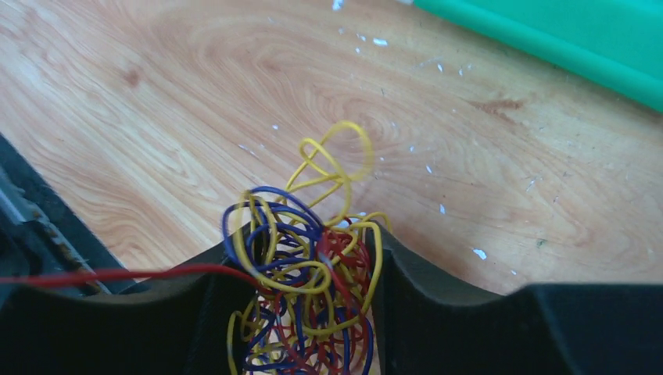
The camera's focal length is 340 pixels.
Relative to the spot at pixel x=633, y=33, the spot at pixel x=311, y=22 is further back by 9.8 cm.
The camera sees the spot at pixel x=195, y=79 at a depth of 23.9 cm.
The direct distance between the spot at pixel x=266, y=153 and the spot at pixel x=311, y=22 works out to 8.8 cm.
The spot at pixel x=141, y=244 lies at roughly 23.3 cm from the camera.
